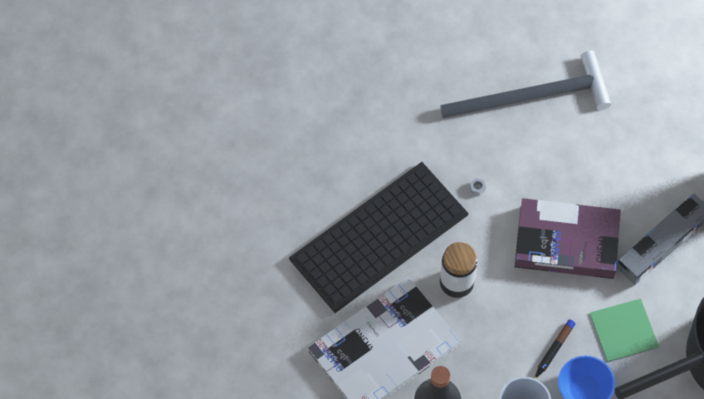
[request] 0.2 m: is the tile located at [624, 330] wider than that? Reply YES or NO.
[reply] NO
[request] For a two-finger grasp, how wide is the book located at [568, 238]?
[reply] Close to 0.17 m.
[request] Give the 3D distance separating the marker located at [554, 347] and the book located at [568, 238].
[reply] About 0.20 m, straight-line.
